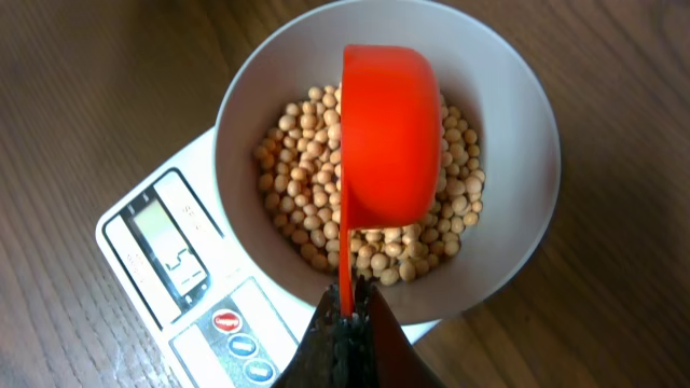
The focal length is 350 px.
Pixel column 371, row 175 is at a depth of 98 mm.
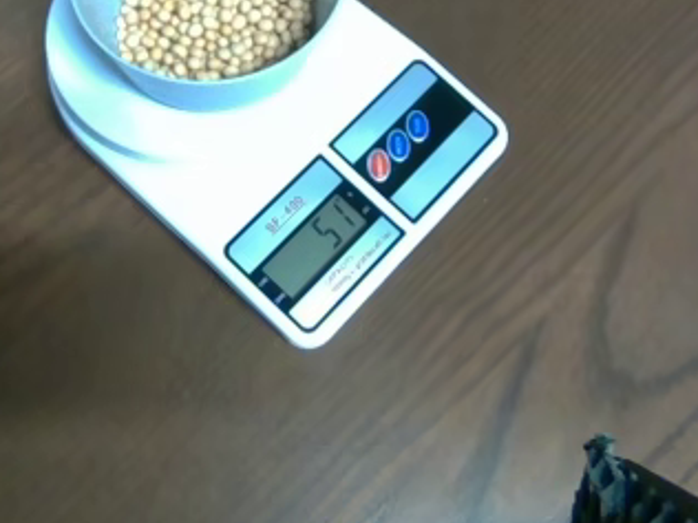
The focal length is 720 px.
Pixel column 573, row 107 is at a depth of 394 mm.
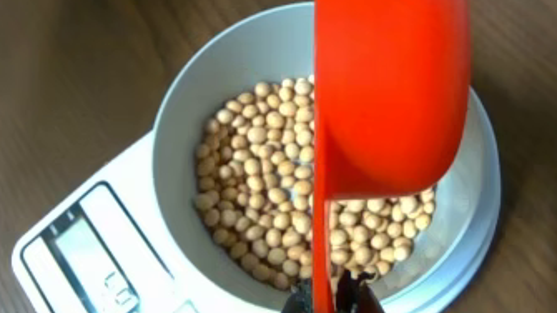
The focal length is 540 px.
The red scoop located at column 391, row 44 is at a depth of 96 mm.
